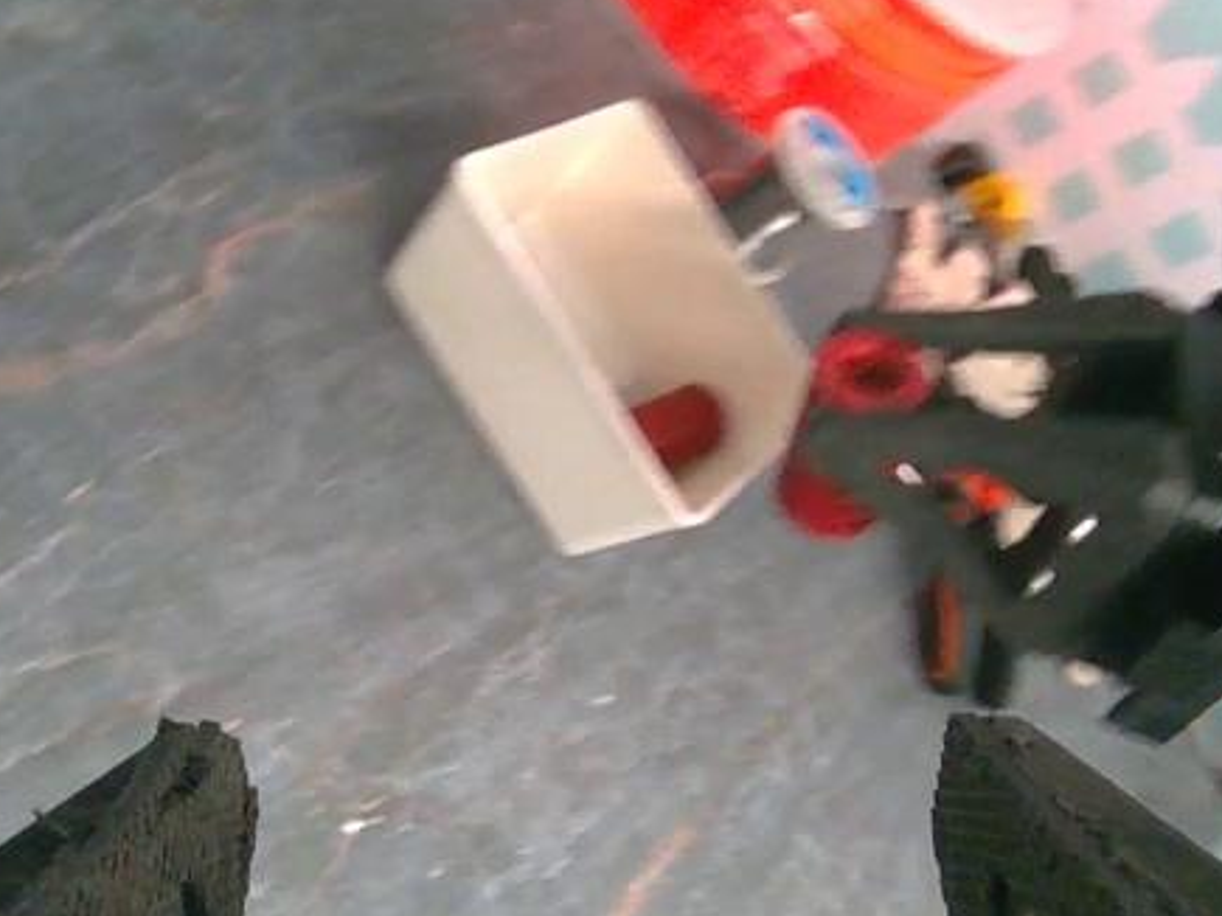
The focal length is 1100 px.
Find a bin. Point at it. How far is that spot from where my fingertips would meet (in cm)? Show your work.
Where the fingertips would meet: pixel (609, 827), depth ~ 9.5 cm
Bin: pixel (529, 304), depth ~ 37.1 cm
Forward = object depth - fingertip depth = 37.1 - 9.5 = 27.6 cm
Right of the fingertips ~ -2.5 cm
Down from the fingertips ~ -8.0 cm
Straight-line distance = sqrt(forward**2 + right**2 + down**2) = sqrt(27.6**2 + (-2.5)**2 + (-8.0)**2) = 28.8 cm
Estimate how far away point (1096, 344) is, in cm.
26.0
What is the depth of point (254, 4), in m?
0.426
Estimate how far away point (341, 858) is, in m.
0.324
